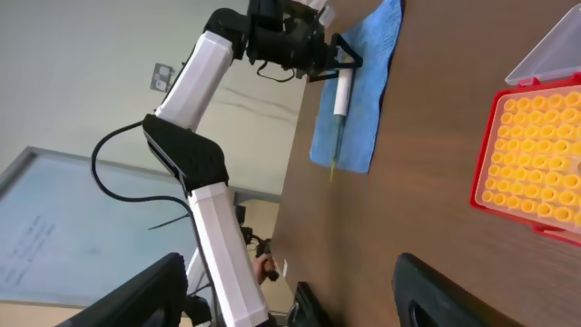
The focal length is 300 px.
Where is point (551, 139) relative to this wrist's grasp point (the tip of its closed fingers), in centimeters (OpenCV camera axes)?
(15.3, -5.0, 7.4)

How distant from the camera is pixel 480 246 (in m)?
0.262

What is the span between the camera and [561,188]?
16.2 centimetres

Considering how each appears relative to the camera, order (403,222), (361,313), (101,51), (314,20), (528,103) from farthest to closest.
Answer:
(101,51)
(314,20)
(361,313)
(403,222)
(528,103)

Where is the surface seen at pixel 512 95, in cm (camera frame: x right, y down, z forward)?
(15.1, -4.7, 19.8)

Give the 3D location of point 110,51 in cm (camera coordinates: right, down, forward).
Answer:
(-93.0, -59.5, 153.7)

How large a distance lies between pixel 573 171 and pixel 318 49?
45.1cm

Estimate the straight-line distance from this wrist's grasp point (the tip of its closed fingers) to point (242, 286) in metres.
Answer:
0.345

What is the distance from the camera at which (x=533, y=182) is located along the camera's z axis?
17.5 cm

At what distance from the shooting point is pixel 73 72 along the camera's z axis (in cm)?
149.4

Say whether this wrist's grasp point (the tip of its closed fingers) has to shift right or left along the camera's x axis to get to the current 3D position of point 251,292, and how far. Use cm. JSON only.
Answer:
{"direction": "left", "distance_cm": 5.1}

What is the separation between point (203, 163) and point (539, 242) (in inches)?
15.00

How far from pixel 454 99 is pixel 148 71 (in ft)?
5.371

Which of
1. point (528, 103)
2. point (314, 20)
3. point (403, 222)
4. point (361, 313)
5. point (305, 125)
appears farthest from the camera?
point (305, 125)

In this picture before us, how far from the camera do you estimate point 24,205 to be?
1126 millimetres

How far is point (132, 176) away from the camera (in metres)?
1.484

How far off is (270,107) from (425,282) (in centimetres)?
177.1

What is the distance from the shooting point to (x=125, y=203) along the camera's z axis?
1318 mm

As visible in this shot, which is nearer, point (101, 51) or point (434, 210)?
point (434, 210)

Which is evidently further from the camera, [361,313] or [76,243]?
[76,243]

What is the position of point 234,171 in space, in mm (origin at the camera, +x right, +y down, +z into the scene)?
(-320, 34, 1764)

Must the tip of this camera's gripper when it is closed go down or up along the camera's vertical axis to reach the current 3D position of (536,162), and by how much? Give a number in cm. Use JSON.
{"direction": "up", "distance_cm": 3.7}

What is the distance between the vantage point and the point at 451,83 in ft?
1.101

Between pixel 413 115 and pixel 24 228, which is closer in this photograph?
pixel 413 115

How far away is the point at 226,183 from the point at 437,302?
392 mm

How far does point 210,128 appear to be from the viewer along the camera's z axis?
5.628 ft

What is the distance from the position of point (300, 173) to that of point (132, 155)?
115.1cm
